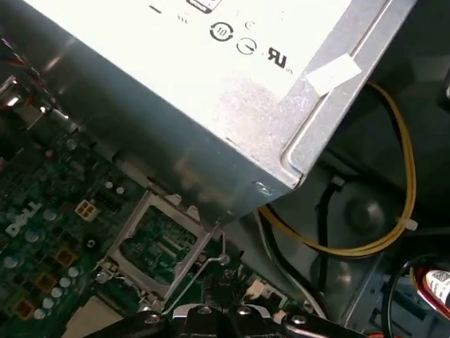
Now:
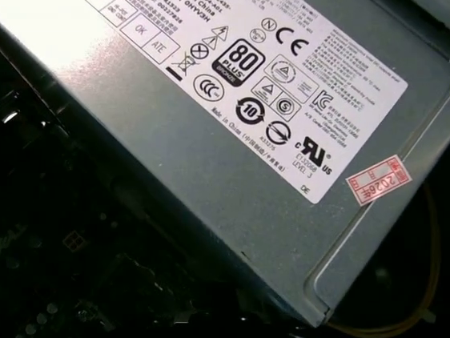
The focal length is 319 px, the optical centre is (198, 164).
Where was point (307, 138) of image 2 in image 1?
[270, 48]
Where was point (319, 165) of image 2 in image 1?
[282, 67]
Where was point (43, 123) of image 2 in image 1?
[43, 109]
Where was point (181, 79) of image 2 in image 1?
[161, 12]
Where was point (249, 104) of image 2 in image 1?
[220, 27]
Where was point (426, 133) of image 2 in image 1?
[370, 35]
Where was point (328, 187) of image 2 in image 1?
[292, 84]
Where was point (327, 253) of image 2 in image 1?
[296, 133]
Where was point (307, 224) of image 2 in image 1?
[277, 113]
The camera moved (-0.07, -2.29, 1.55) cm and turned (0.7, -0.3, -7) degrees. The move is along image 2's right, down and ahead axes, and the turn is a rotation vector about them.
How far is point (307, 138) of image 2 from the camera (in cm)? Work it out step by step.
In image 1: (270, 48)
Lens distortion: small
Without the rotation = (270, 48) rotated by (-0.7, 0.3, 7) degrees = (285, 62)
Shift in y = 62 − 138 = -76 px
Pixels from centre = 62 − 164 = -102 px
Depth = (focal length × move down − pixels from centre × move ahead) / shift = (319 × (-2.29) − (-102) × 1.55) / (-76) = (-730.51 − (-158.1)) / (-76) = -572.41 / (-76) = 7.5 cm
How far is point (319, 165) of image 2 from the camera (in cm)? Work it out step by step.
In image 1: (282, 67)
Lens distortion: small
Without the rotation = (282, 67) rotated by (-0.7, 0.3, 7) degrees = (294, 82)
Shift in y = 82 − 165 = -83 px
Pixels from centre = 82 − 164 = -82 px
Depth = (focal length × move down − pixels from centre × move ahead) / shift = (319 × (-2.29) − (-82) × 1.55) / (-83) = (-730.51 − (-127.1)) / (-83) = -603.41 / (-83) = 7.3 cm
